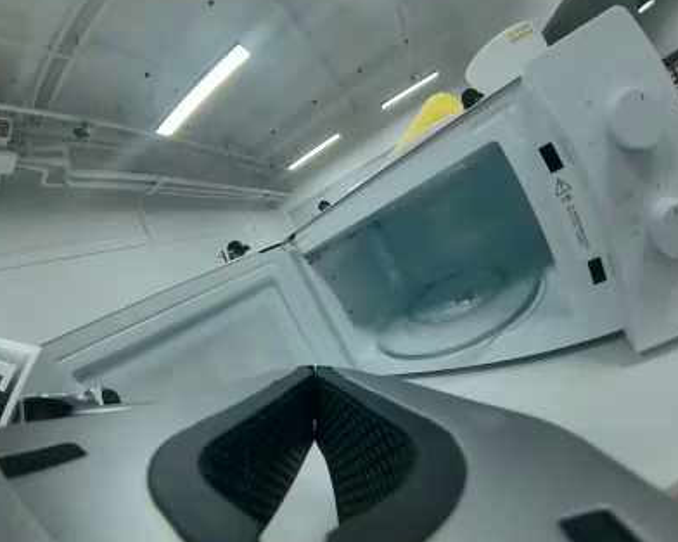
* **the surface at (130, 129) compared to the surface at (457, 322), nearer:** surface at (457, 322)
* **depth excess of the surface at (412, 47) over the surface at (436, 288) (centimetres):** 282
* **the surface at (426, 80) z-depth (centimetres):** 395
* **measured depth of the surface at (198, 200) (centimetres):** 379
